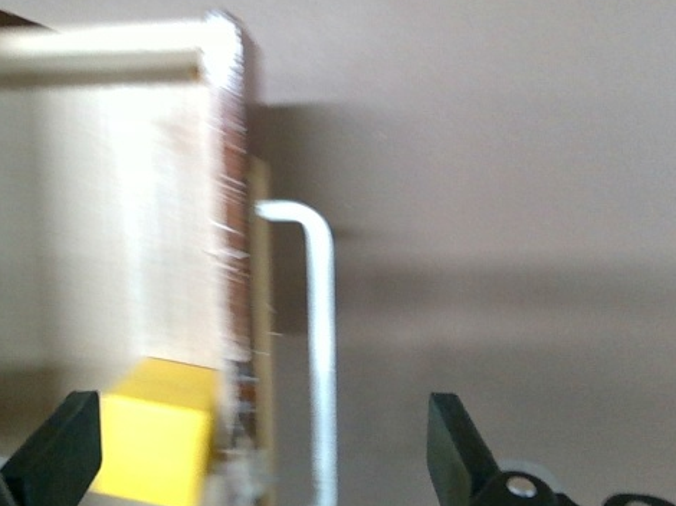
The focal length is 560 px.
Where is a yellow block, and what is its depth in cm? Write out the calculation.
Position in the image: (157, 414)
Opposite edges: (143, 501), (166, 361)
Size in the image = √((166 − 143)² + (501 − 361)²) = 142 px
Physical size ≈ 6.5 cm
Depth = focal length × physical size ÷ size in the image = 560 × 6.5 ÷ 142 = 25.6 cm
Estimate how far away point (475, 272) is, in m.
0.401
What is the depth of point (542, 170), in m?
0.388
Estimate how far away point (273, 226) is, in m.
0.415
